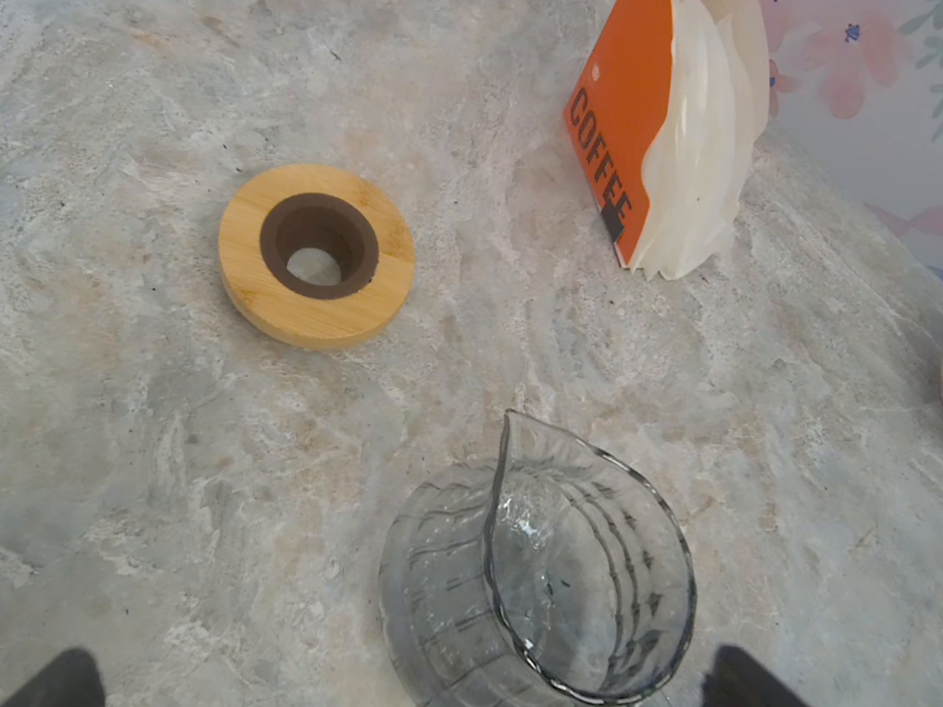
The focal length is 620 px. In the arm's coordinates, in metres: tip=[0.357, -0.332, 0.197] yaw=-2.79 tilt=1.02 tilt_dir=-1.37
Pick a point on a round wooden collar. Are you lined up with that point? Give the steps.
Round wooden collar: pixel (297, 207)
Spot straight below the gripper: (293, 705)
Error right in the picture: about -0.017 m
Error up in the picture: about 0.210 m
Picture right, in the arm's axes = (cos(yaw), sin(yaw)) = (cos(-2.79), sin(-2.79)) = (-0.939, -0.344)
Picture up, in the arm's axes = (-sin(yaw), cos(yaw)) = (0.344, -0.939)
Move = error right * picture right + error up * picture up = -0.017 * (-0.939, -0.344) + 0.210 * (0.344, -0.939) = (0.088, -0.191) m
Target = tip + move = (0.357, -0.332) + (0.088, -0.191) = (0.445, -0.523) m
Distance to move = sqrt(0.088^2 + (-0.191)^2) = 0.210 m
Lined up (within 0.02 m)? 0.210 >= 0.02, so no
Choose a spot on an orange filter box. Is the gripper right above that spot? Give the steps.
Orange filter box: pixel (618, 103)
Spot straight below the gripper: (293, 705)
Error right in the picture: about 0.170 m
Error up in the picture: about 0.298 m
Picture right, in the arm's axes = (cos(yaw), sin(yaw)) = (cos(-2.79), sin(-2.79)) = (-0.939, -0.344)
Picture up, in the arm's axes = (-sin(yaw), cos(yaw)) = (0.344, -0.939)
Move = error right * picture right + error up * picture up = 0.170 * (-0.939, -0.344) + 0.298 * (0.344, -0.939) = (-0.057, -0.338) m
Target = tip + move = (0.357, -0.332) + (-0.057, -0.338) = (0.300, -0.670) m
Distance to move = sqrt((-0.057)^2 + (-0.338)^2) = 0.343 m
Lined up (within 0.02 m)? 0.343 >= 0.02, so no
